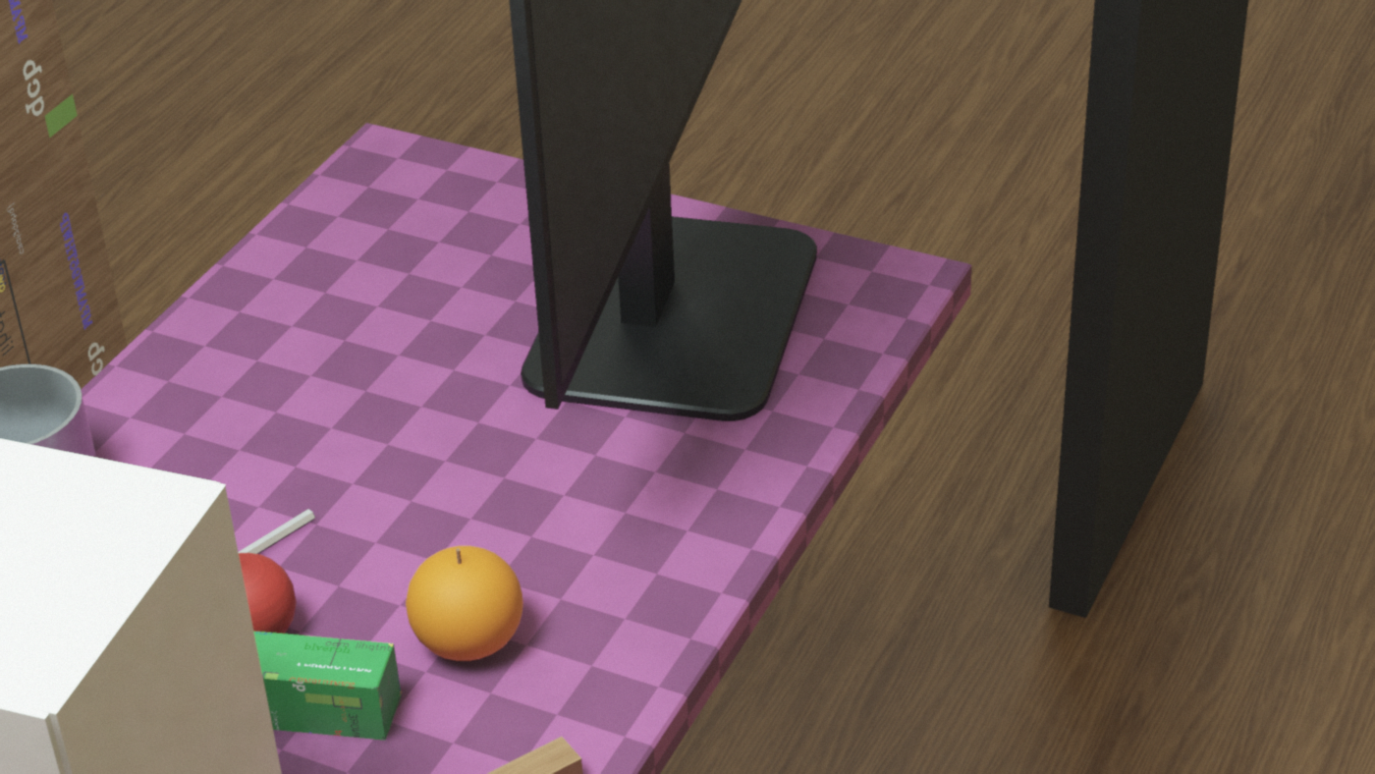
1. Which one is farther, camera-wise: the spot at pixel (x=907, y=567) or the monitor at (x=610, y=181)? Answer in a sentence.
Of the spot at pixel (x=907, y=567) and the monitor at (x=610, y=181), the one sitting further away is the spot at pixel (x=907, y=567).
2. Can you measure the spot at pixel (x=645, y=329) to the monitor at (x=610, y=181)? Answer in a sentence.
From the spot at pixel (x=645, y=329) to the monitor at (x=610, y=181) it is 0.23 m.
3. Is the spot at pixel (x=452, y=624) nearer to the point the photo was taken from than the spot at pixel (x=645, y=329)? Return a boolean.
true
